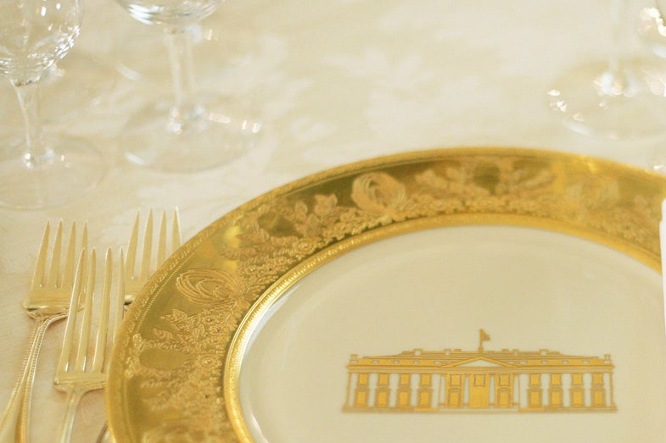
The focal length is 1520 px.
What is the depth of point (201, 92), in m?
0.81
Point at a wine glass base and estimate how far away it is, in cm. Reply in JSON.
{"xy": [616, 102], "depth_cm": 79.6}
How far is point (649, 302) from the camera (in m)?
0.64
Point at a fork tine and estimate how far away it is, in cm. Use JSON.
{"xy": [73, 312], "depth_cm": 64.1}
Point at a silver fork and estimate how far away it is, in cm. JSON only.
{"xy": [135, 284], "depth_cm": 66.2}
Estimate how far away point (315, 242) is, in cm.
66.5
